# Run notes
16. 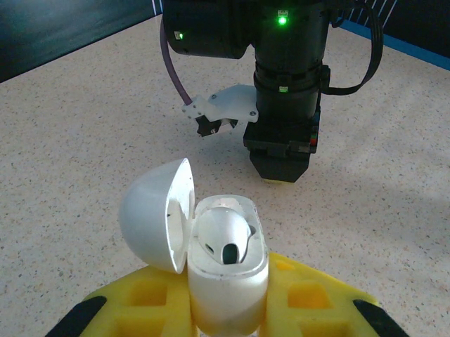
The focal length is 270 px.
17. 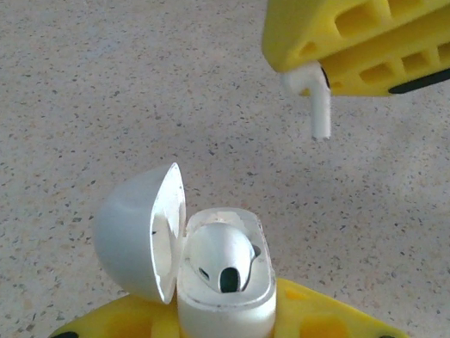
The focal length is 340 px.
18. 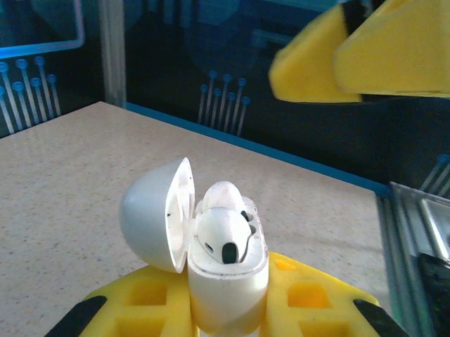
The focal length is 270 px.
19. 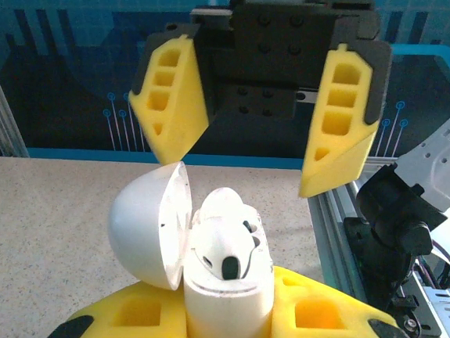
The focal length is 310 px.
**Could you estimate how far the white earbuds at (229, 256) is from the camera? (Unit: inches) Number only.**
2.4

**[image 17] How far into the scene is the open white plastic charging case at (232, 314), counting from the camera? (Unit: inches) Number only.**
2.3

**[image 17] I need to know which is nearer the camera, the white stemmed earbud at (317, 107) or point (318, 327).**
point (318, 327)

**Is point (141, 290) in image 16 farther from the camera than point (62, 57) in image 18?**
No

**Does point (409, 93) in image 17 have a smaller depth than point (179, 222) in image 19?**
No

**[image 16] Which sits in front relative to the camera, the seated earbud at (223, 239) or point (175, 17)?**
seated earbud at (223, 239)

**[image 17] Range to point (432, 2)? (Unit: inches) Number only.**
3.4

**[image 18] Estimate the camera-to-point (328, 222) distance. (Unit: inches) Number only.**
18.3

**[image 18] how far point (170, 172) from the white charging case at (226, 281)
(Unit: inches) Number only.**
1.2

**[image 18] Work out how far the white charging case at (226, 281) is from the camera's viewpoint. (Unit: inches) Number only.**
2.3

